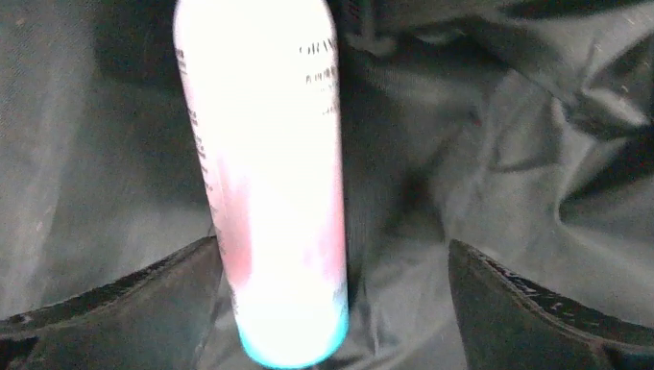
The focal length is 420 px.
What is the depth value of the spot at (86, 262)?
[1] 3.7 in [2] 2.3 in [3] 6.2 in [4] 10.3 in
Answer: [3]
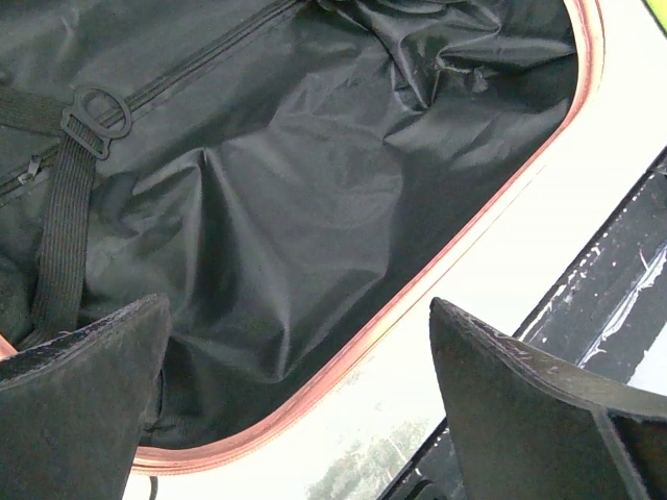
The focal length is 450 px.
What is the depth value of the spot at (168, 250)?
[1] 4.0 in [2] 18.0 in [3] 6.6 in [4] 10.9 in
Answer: [4]
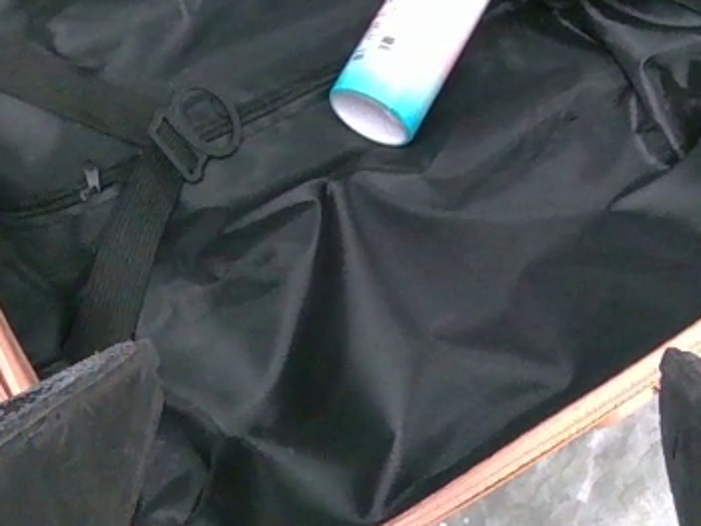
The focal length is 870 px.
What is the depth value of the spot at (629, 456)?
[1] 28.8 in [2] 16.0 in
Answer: [2]
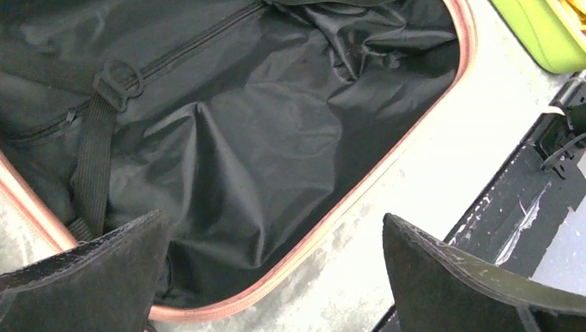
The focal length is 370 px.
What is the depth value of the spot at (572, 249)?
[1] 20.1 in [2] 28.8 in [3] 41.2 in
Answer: [1]
